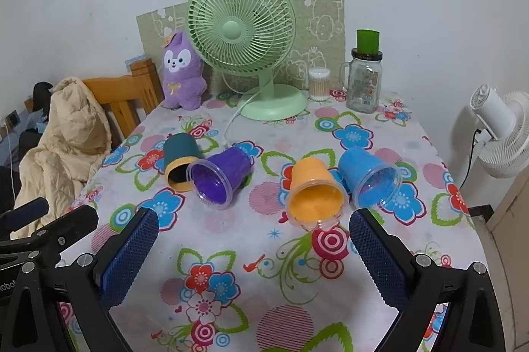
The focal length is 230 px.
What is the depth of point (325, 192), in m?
0.292
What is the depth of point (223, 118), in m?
0.556
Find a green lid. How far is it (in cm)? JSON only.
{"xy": [367, 39], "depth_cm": 41.4}
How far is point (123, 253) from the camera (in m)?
0.072
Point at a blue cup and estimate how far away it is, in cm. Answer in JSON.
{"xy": [373, 171], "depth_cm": 25.0}
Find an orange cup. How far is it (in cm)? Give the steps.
Pixel: (317, 198)
Edge pixels: (312, 229), (323, 162)
Size in the image = sqrt((323 - 312)^2 + (229 - 162)^2) = 68 px
Physical size: about 9.0 cm
Depth = focal length * physical size / size in the image = 230 * 9.0 / 68 = 30.4 cm
